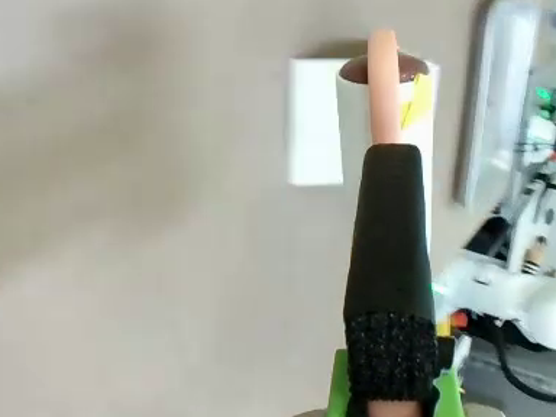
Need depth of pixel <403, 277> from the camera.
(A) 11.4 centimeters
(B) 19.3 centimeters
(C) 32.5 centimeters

A

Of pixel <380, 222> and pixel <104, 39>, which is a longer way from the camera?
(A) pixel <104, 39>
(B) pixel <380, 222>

A

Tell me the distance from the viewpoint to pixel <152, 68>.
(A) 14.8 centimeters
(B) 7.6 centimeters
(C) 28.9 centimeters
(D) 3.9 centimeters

C

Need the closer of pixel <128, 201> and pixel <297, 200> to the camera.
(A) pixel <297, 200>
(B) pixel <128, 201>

B

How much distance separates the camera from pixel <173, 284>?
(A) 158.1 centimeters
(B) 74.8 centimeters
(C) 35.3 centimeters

C

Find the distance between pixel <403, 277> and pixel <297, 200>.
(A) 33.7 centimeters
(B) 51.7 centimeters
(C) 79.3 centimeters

A

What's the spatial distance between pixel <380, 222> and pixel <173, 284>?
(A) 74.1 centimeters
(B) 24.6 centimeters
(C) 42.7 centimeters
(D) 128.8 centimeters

B

